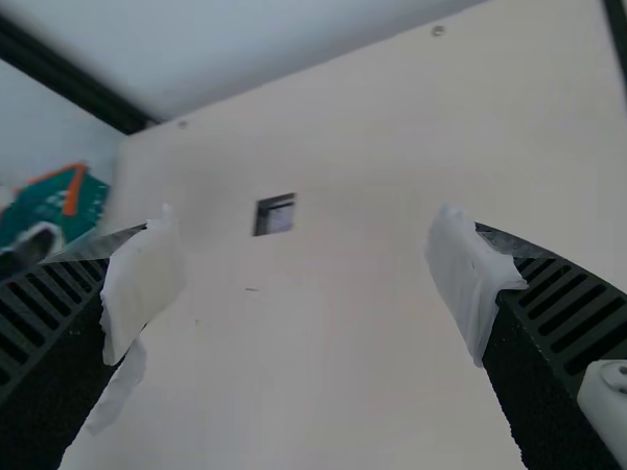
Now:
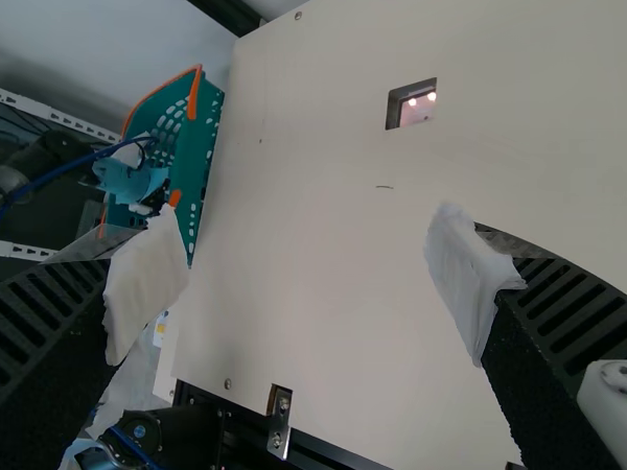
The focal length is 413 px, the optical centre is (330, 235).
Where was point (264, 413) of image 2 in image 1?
out of view
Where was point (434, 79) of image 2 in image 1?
[294, 194]
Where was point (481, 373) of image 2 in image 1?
[332, 467]
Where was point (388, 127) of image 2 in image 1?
[255, 234]
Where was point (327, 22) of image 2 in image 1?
[207, 133]
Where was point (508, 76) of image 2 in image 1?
[350, 196]
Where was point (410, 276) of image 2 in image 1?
[273, 374]
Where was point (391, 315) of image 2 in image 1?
[256, 415]
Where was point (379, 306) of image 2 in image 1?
[246, 405]
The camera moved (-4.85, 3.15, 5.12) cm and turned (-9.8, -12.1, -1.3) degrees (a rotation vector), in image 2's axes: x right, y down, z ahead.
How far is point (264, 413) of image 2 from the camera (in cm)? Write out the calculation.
Same point in image 1: out of view, so can't triangulate
Estimated depth ~ 50.4 cm
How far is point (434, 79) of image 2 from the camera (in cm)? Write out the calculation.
Same point in image 1: (294, 194)
Lens distortion: small
Without the rotation = (294, 194) rotated by (9.8, 12.1, 1.3) degrees = (384, 120)
Shift in x = 384 - 434 = -50 px
Pixels from centre = 384 - 330 = 54 px
Depth = (focal length * move right - pixels from centre * move ahead) / shift = (413 * (-4.85) - 54 * 5.12) / (-50) = (-2003.05 - 276.48) / (-50) = -2279.53 / (-50) = 45.6 cm
